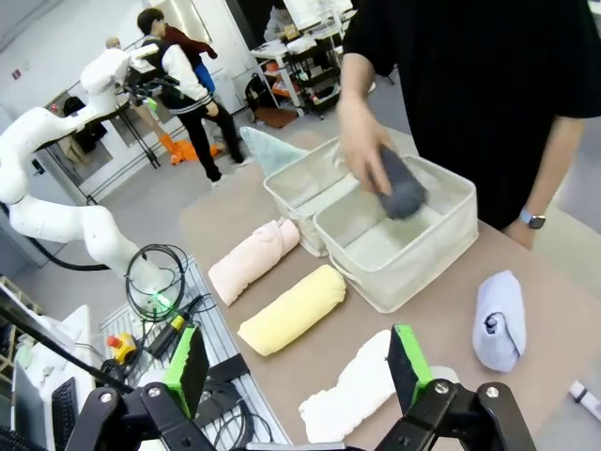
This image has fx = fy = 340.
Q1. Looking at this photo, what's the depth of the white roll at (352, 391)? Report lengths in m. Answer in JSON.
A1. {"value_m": 0.485}

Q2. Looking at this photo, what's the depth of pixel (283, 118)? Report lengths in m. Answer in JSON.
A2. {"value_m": 3.490}

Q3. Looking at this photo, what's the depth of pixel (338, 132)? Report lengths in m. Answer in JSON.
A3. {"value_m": 2.948}

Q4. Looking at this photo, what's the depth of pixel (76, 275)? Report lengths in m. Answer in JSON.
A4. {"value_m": 3.036}

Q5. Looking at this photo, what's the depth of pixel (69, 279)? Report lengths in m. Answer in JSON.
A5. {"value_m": 3.044}

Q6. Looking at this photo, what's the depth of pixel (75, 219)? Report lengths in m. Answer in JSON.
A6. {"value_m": 0.833}

